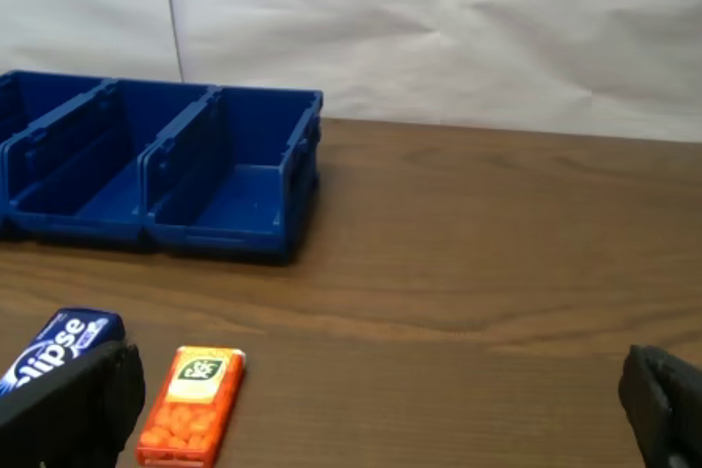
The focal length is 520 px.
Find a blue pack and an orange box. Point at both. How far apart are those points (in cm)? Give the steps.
Blue pack: pixel (79, 328), depth ≈ 28.6 cm
Orange box: pixel (185, 427), depth ≈ 25.0 cm
Offset across the image ≈ 8.3 cm
Depth offset = 28.6 - 25.0 = 3.6 cm
Straight-line distance = √(offset across the image² + depth offset²) = √(8.3² + 3.6²) = 9.0 cm
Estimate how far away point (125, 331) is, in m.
0.32
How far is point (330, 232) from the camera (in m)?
0.42
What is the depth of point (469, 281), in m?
0.38
